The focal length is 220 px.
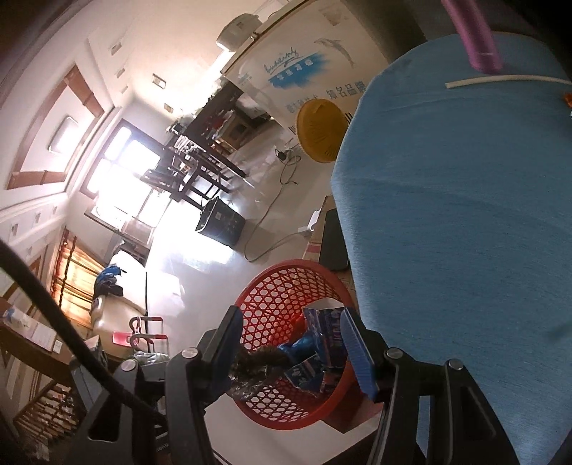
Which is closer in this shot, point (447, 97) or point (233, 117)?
point (447, 97)

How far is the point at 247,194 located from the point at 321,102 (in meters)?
1.177

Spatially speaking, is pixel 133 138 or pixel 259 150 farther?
pixel 133 138

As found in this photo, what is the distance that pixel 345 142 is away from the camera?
0.857 feet

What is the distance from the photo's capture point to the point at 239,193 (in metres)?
2.032

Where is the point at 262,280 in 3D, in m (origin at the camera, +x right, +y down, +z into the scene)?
(-0.044, 0.046, 0.352)

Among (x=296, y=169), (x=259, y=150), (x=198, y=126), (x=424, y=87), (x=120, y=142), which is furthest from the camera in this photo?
(x=120, y=142)

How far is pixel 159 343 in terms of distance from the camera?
77.62 inches

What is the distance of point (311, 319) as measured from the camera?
28.7 centimetres

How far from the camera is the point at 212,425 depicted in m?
0.995

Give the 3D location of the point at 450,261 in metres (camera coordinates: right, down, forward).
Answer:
(0.118, 0.007, 0.130)

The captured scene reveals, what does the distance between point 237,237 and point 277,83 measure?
3.691 feet

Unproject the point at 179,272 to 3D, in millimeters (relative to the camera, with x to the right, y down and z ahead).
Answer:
(-1265, 232, 2288)

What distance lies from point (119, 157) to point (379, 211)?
654.3 cm

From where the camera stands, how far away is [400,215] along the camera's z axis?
17.4 centimetres

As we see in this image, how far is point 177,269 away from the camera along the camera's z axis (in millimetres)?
2375

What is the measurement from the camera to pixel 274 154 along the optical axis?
191.6 cm

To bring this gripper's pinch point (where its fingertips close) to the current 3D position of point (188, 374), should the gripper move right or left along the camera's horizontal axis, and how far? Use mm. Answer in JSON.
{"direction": "left", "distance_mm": 38}

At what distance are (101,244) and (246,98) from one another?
457.8 centimetres

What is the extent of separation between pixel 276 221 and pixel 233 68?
1.094m

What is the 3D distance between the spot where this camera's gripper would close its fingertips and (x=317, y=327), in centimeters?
16.5

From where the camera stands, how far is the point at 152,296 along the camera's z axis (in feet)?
9.210

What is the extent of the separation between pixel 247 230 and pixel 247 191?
0.510 meters

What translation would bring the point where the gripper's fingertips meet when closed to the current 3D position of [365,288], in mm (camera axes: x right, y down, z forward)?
(62, -6, 43)

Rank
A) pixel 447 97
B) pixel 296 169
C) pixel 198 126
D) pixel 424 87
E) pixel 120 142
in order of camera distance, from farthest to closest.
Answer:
pixel 120 142 > pixel 198 126 > pixel 296 169 > pixel 424 87 > pixel 447 97

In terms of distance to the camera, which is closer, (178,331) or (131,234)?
(178,331)

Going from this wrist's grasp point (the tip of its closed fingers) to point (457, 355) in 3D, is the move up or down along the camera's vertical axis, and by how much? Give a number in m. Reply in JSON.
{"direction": "down", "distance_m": 0.031}
